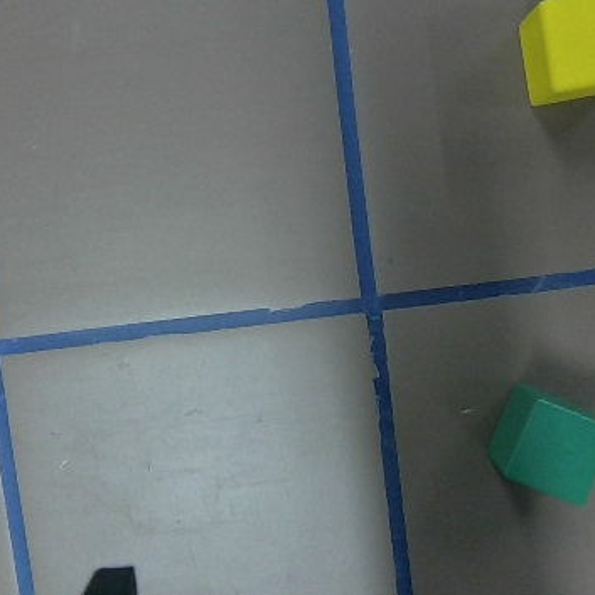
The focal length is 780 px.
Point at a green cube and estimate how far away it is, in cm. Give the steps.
Pixel: (550, 447)
Opposite edges: (533, 485), (567, 403)
Span in pixels = √((567 − 533)² + (485 − 403)²) = 89 px
Real span ≈ 5.2 cm
Depth = focal length × real span / span in pixels = 780 × 5.2 / 89 = 45.6 cm
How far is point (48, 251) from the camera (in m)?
0.48
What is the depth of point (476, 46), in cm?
46.7
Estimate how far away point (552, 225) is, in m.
0.48
